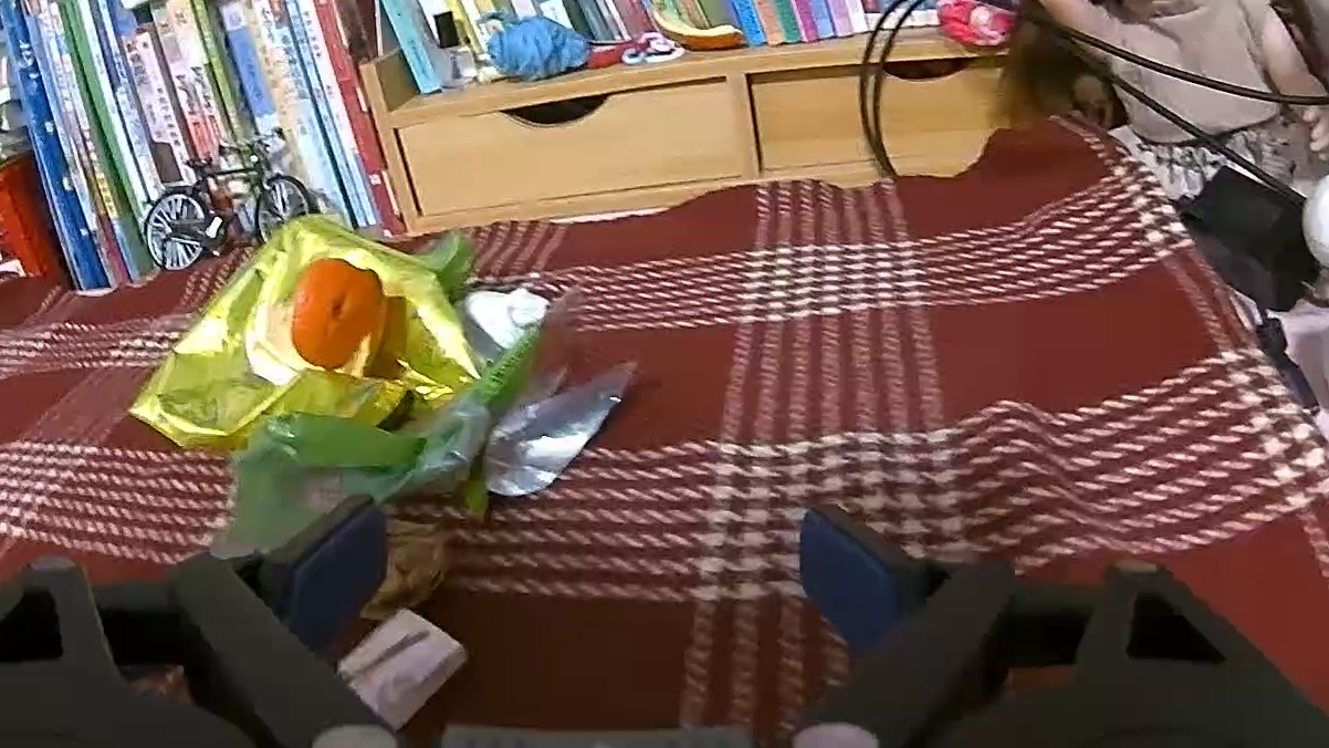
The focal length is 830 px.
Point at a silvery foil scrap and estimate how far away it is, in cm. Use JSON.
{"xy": [554, 432], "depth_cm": 30.0}
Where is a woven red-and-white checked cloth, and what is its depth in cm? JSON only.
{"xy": [886, 314], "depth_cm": 34.3}
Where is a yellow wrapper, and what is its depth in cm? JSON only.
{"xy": [300, 360], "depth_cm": 31.3}
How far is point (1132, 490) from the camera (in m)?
0.215
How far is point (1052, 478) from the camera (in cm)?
23.2
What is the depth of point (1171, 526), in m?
0.198
